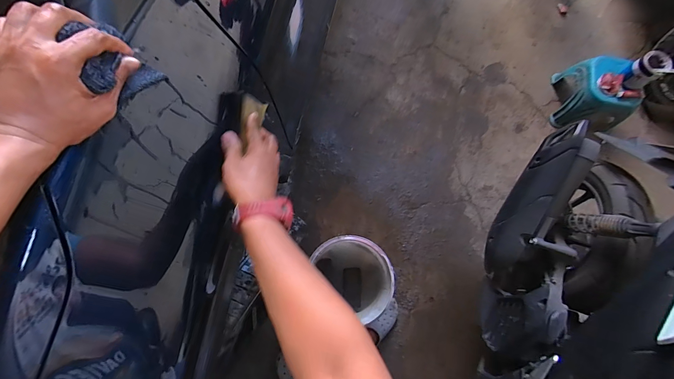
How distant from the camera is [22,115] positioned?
293mm

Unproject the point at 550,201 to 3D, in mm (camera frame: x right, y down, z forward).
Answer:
(634, 35, 943)

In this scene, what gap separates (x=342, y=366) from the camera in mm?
310

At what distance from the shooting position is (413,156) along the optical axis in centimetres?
147.5

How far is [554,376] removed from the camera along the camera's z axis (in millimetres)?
762

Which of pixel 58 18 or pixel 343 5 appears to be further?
pixel 343 5

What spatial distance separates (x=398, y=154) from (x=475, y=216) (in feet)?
1.45

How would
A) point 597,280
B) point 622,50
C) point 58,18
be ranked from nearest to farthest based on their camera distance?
1. point 58,18
2. point 597,280
3. point 622,50

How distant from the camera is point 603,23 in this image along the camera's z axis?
161.7 cm

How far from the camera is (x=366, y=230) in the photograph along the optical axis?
1.38 meters

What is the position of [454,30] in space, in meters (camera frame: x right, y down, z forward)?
(0.591, -0.800, 1.599)

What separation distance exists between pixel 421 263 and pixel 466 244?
0.23 m

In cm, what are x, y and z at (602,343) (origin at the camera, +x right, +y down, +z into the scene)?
(58.9, 34.2, 70.5)

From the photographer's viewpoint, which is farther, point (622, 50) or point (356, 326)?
point (622, 50)

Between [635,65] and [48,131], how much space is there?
1841mm

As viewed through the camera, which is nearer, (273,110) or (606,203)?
(273,110)

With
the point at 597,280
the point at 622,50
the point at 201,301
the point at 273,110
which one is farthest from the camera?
the point at 622,50

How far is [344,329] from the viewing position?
1.079 ft

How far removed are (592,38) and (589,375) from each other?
1.70 metres

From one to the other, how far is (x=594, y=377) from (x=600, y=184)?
57.5 centimetres

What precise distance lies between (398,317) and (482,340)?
1.144 ft

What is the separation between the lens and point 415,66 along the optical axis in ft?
5.13

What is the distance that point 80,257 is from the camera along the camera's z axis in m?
0.48
